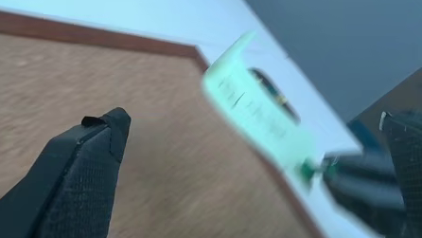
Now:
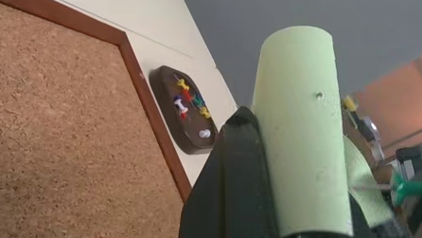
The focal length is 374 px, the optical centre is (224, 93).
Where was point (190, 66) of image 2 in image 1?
[261, 61]
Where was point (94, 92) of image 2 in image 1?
[180, 98]
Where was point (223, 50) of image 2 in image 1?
[292, 39]
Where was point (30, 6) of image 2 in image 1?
[122, 44]
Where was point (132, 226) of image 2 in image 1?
[228, 194]
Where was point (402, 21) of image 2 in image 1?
out of view
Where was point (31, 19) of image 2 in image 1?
[125, 53]
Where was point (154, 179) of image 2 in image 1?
[241, 159]
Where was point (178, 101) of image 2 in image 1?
hidden
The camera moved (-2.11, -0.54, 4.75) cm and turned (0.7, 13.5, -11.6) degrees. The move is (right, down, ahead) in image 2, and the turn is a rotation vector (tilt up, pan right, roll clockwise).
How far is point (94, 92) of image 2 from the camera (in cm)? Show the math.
Match in image 1: (180, 98)
Lens distortion: small
With the camera's turn undone = (180, 98) rotated by (-0.7, -13.5, 11.6) degrees = (86, 84)
Shift in x = 86 - 94 = -8 px, too small to triangulate
Estimated depth ≈ 22.8 cm
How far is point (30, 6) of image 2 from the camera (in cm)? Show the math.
Match in image 1: (122, 44)
Lens distortion: small
With the camera's turn undone = (122, 44) rotated by (-0.7, -13.5, 11.6) degrees = (33, 13)
Shift in y = 13 - 6 = 7 px, too small to triangulate
Estimated depth ≈ 20.9 cm
